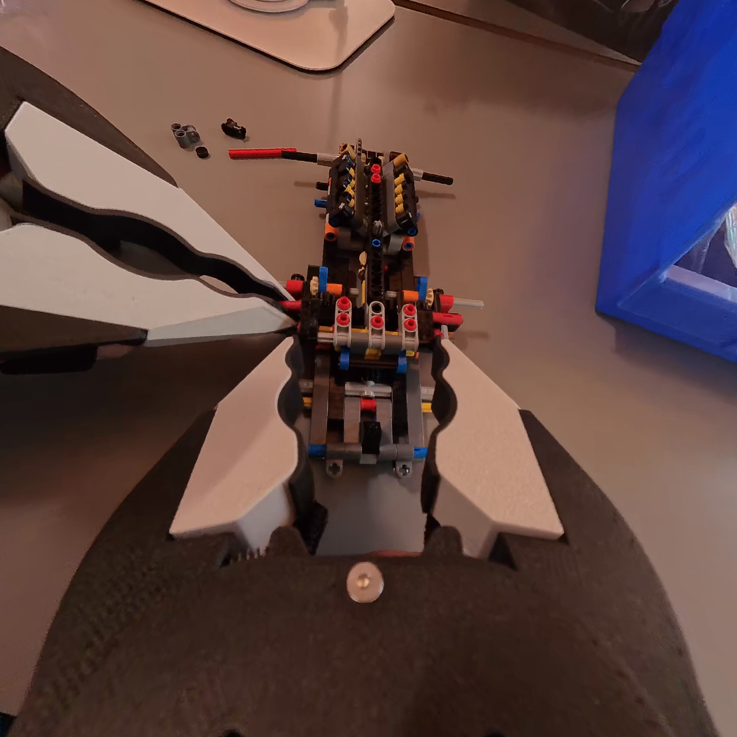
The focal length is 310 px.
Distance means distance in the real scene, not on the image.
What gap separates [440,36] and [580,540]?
45.8 cm

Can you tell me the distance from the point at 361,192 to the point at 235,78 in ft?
0.630

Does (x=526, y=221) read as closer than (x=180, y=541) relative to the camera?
No

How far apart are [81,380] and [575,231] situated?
0.326 m

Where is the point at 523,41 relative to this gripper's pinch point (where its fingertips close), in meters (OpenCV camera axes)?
(0.166, -0.338, 0.181)

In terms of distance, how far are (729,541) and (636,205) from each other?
0.197 meters

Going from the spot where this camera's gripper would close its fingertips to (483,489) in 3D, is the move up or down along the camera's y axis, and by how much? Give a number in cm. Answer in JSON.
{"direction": "down", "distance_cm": 4.2}

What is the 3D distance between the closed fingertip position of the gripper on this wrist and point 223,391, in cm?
8.0

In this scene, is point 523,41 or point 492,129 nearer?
point 492,129

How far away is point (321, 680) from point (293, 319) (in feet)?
0.435

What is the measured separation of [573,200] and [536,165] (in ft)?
0.145

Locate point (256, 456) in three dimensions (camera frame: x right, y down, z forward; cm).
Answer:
(-2.7, 2.1, 7.5)

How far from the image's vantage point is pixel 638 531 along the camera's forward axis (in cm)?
15.5

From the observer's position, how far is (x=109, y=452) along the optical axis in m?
0.143

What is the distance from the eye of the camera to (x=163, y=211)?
0.111 meters

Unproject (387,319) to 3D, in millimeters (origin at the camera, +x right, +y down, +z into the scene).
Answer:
(10, -25, 156)

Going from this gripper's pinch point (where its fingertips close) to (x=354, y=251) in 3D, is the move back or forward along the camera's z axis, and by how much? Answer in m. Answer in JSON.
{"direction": "forward", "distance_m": 0.033}

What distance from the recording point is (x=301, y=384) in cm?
15.6

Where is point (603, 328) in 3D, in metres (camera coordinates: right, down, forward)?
(0.152, -0.026, 0.201)

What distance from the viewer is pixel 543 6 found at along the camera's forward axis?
0.353 metres

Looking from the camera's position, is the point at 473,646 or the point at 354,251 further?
the point at 354,251

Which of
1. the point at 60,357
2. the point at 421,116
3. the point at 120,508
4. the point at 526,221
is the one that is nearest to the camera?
the point at 120,508

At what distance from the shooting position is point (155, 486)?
0.223 feet

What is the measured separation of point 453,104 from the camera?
0.908ft

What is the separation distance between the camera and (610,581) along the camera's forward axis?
53 mm

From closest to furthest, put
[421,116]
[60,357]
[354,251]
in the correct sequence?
[60,357], [354,251], [421,116]

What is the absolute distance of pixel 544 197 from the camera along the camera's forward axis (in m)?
0.243
